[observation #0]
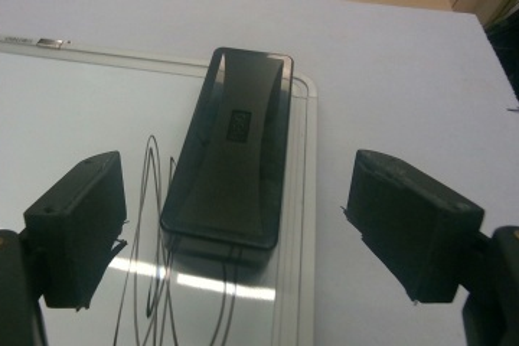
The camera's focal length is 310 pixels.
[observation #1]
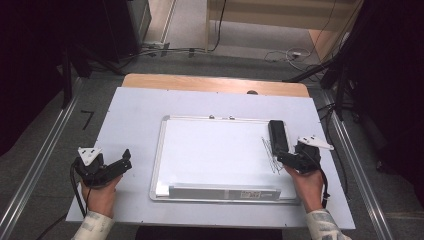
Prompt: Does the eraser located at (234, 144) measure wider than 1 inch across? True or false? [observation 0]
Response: True

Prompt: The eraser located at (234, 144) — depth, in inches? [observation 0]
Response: About 6.1 inches

